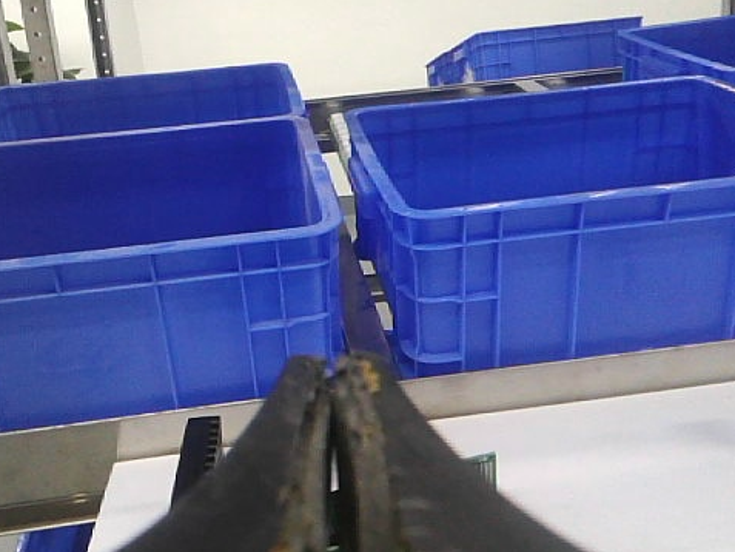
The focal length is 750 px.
> What is the distance between the camera and the surface at column 63, row 304 (millimeters)? Leave out the unit.
554
> Checking: how far is the surface at column 204, row 529 from my camera right now (millimeters)? Leave out the unit.
71
> i need the depth for the surface at column 449, row 353
Use millimeters. Leave out the unit.
636
> Which one is less deep in the scene, the surface at column 76, row 99 or the surface at column 623, row 495?
surface at column 623, row 495
> What distance separates the surface at column 382, row 244 from the surface at column 449, row 353 (millimeters)? Leave out the unit.
120
